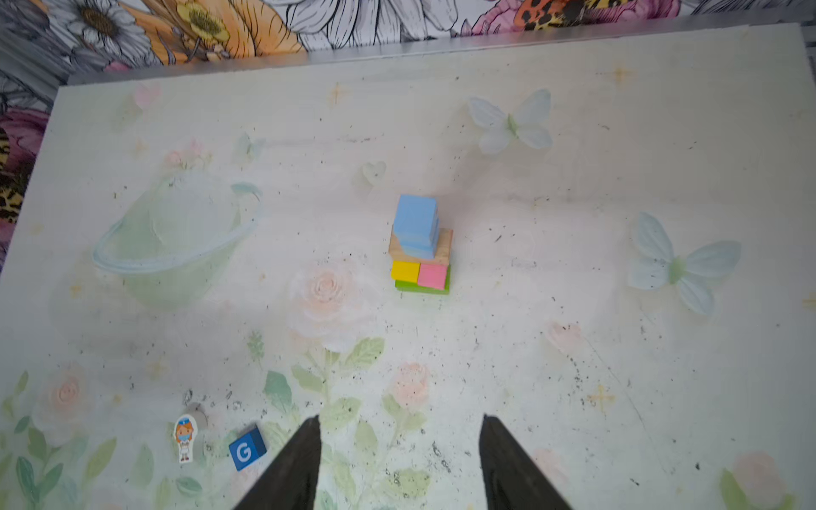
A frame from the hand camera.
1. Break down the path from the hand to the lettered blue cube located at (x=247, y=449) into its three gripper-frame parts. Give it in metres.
left: 0.170, then down: 0.228, then forward: 0.144
